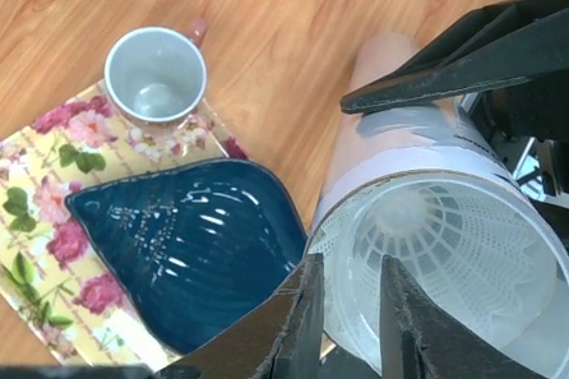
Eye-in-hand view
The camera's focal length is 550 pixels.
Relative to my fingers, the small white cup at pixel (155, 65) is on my left.
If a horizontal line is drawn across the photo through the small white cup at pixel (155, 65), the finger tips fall below it.
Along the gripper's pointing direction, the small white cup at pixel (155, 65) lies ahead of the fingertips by 273 mm.
